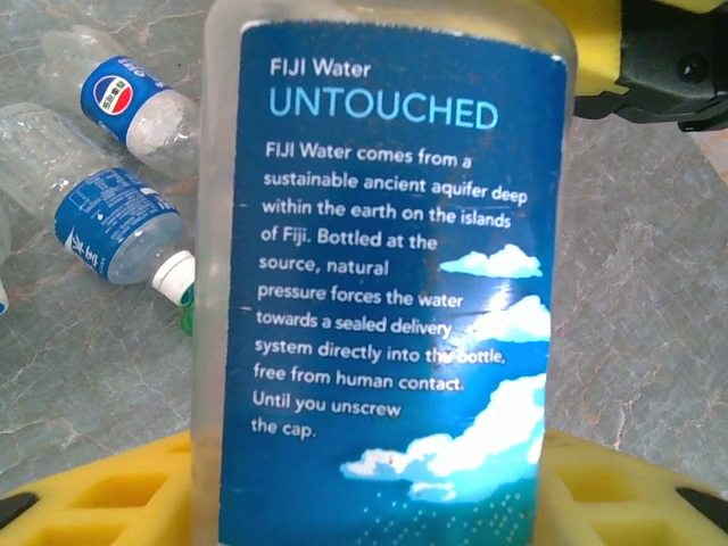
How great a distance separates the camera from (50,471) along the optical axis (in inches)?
10.22

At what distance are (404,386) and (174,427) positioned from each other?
277 mm

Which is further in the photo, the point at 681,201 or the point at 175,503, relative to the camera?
the point at 681,201

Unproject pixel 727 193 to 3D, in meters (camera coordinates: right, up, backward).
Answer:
(0.438, 0.095, -0.526)

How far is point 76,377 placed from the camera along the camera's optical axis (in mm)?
282

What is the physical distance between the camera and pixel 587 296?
411mm

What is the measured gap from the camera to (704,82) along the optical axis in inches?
3.60

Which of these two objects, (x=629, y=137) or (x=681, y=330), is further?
(x=629, y=137)

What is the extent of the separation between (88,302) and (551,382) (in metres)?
0.35

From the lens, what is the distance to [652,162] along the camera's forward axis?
1.686 feet

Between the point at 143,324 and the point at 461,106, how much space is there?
30.3 cm

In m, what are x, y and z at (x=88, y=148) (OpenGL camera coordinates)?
(-0.174, 0.081, -0.286)

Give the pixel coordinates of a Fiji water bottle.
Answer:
[381, 286]

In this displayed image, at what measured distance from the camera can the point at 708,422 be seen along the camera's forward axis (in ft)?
1.28

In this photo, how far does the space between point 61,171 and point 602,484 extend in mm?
313

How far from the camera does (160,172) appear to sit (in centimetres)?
33.1

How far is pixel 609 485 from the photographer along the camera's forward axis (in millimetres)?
69
